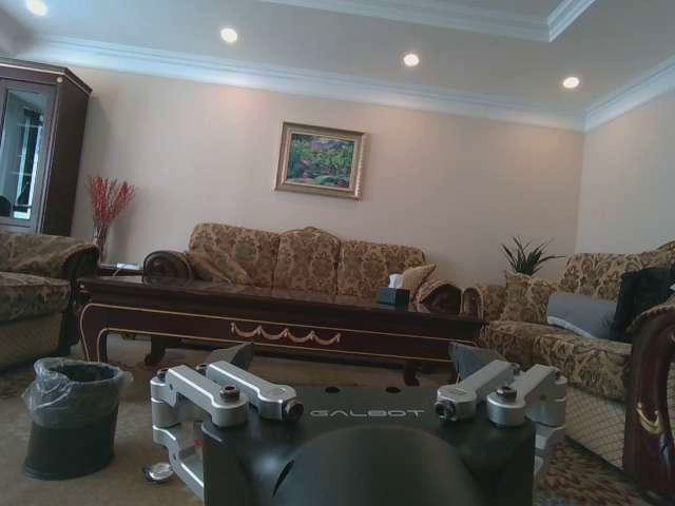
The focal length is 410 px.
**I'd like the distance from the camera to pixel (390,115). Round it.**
405 cm

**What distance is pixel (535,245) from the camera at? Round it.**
407 cm

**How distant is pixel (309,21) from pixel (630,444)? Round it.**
326 cm

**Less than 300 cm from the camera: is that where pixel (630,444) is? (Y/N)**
Y

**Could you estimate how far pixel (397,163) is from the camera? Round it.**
402 cm

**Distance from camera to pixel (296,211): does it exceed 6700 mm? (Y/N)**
N

